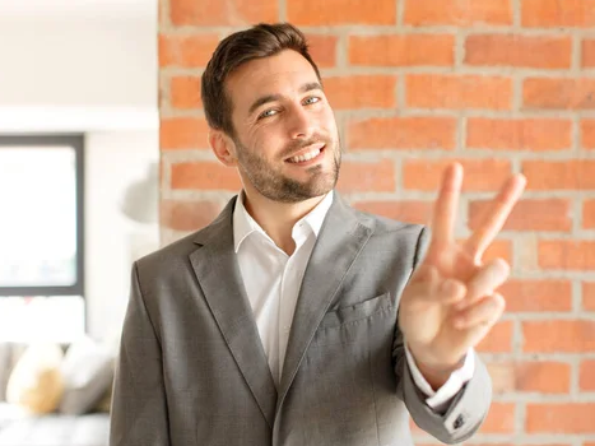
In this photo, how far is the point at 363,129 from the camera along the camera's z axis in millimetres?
1611

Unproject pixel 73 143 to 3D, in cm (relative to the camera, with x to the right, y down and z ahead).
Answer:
(-182, -65, 601)

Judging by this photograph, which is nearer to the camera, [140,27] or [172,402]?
[172,402]

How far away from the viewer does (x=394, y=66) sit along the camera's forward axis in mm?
1613

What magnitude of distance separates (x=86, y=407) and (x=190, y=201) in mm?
3610

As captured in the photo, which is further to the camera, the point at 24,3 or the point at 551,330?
the point at 24,3

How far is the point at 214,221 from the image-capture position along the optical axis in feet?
4.78

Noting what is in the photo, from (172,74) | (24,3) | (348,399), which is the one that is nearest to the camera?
(348,399)

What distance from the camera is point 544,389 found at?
164 centimetres

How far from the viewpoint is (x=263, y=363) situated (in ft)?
4.21

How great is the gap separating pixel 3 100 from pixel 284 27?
4.15 m

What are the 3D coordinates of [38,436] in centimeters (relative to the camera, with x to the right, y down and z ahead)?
(-152, 125, 434)

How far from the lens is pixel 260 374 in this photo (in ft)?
4.20

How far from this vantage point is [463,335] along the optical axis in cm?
101

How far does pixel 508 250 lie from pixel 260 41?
2.32 ft

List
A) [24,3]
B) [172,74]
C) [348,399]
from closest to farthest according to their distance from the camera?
[348,399] < [172,74] < [24,3]

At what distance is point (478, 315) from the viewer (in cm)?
98

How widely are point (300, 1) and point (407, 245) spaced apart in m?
0.60

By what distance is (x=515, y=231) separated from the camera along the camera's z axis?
163 cm

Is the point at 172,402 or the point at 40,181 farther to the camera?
the point at 40,181

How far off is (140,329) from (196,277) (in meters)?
0.14

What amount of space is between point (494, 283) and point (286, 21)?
86 cm

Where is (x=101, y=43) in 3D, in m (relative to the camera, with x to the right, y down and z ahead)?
(-1.34, -1.22, 5.06)
